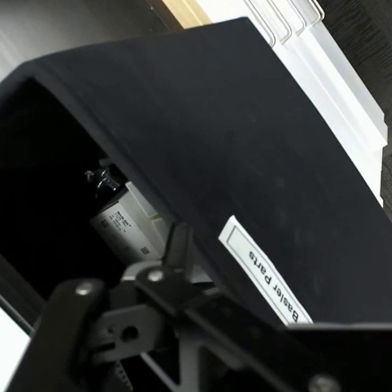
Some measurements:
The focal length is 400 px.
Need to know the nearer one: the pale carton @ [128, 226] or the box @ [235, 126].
the box

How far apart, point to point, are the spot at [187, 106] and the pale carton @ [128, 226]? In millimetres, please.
263 mm

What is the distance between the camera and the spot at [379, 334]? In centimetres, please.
9.1 cm

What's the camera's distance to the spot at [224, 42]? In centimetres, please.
34.8 cm

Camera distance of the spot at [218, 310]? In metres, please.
0.092 m

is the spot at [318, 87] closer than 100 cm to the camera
yes

